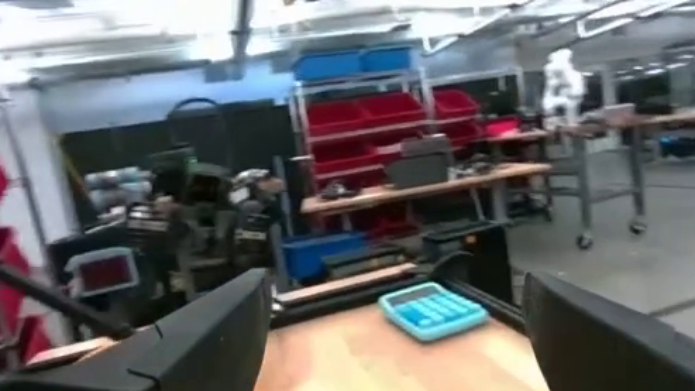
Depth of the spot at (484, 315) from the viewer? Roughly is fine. 0.6 meters
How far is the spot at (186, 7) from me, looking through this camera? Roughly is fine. 4.1 meters
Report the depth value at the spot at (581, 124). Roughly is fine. 3.5 meters
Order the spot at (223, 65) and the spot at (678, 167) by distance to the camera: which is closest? the spot at (223, 65)
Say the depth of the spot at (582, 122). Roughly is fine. 3.5 meters
